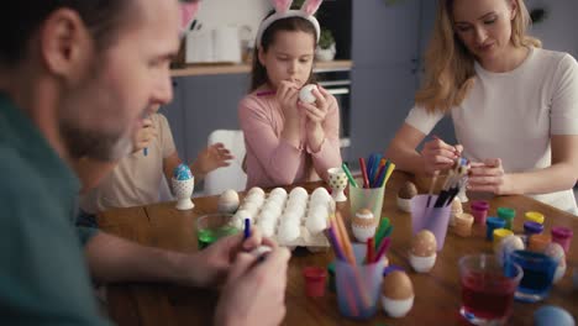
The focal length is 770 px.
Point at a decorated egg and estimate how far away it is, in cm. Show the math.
Pixel: (397, 294)
Endpoints: (397, 271), (397, 316)
Size in the image = 316 − 271 = 45 px
Physical size ≈ 6.9 cm
Distance from the camera = focal length × physical size / size in the image = 770 × 6.9 / 45 = 118.1 cm
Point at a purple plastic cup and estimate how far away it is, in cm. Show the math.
Pixel: (430, 217)
Endpoints: (414, 196), (445, 240)
Size in the image = √((445 − 414)² + (240 − 196)²) = 54 px
Physical size ≈ 9.6 cm
Distance from the camera = focal length × physical size / size in the image = 770 × 9.6 / 54 = 136.9 cm
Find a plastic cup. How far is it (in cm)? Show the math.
Pixel: (358, 285)
Endpoints: (357, 319), (360, 245)
Size in the image = √((360 − 357)² + (319 − 245)²) = 74 px
Physical size ≈ 11.2 cm
Distance from the camera = focal length × physical size / size in the image = 770 × 11.2 / 74 = 116.5 cm
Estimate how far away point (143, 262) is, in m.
1.299
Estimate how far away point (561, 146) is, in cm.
194.8
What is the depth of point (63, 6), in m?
1.000
